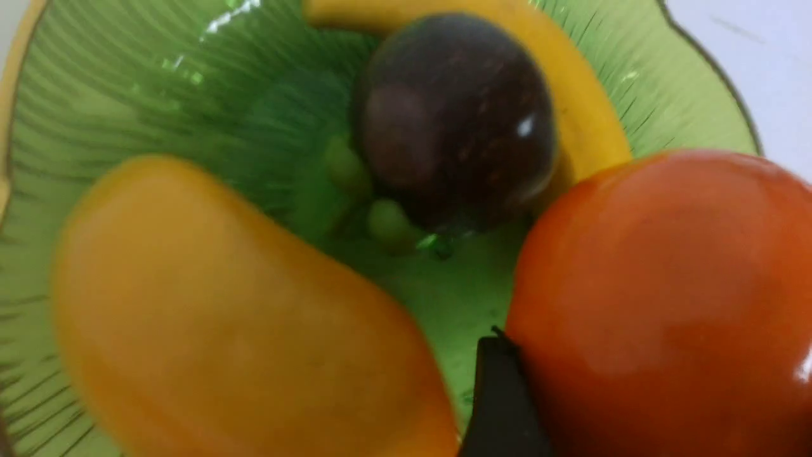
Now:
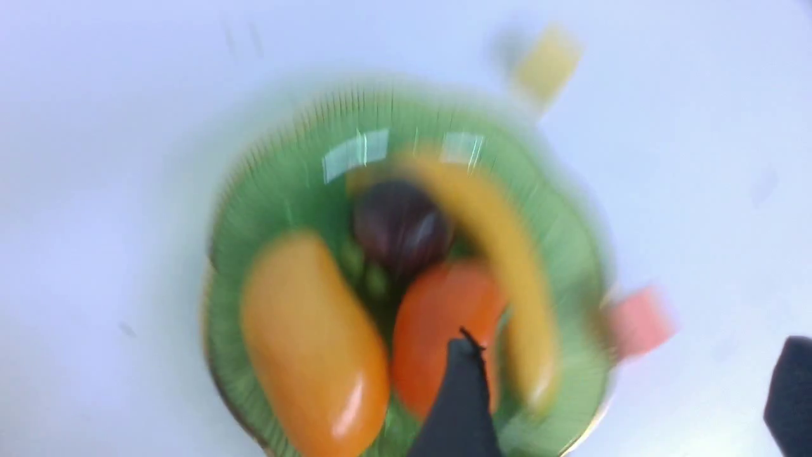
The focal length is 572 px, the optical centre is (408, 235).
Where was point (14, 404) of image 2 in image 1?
out of view
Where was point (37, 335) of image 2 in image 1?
out of view
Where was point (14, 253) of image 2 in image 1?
out of view
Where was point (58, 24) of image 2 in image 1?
out of view
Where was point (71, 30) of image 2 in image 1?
out of view
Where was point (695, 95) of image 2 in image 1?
out of view
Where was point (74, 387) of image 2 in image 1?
out of view
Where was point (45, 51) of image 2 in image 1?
out of view
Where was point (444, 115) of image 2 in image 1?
out of view
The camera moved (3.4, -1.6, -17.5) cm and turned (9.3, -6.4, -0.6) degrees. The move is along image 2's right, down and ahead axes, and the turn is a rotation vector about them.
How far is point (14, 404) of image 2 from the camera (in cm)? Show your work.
Match in image 1: out of view, so can't triangulate
Depth by eye ≈ 31.4 cm
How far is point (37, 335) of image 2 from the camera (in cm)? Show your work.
Match in image 1: out of view, so can't triangulate
Depth by eye ≈ 32.9 cm
